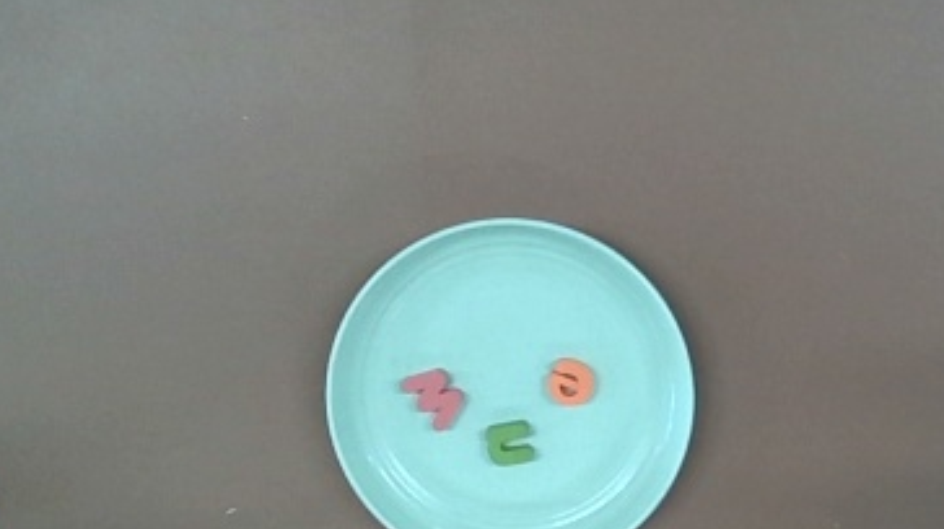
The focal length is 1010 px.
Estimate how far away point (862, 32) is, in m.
0.53
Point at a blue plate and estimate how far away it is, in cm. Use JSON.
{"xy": [486, 302], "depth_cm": 55.1}
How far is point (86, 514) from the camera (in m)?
0.58
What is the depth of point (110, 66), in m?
0.53
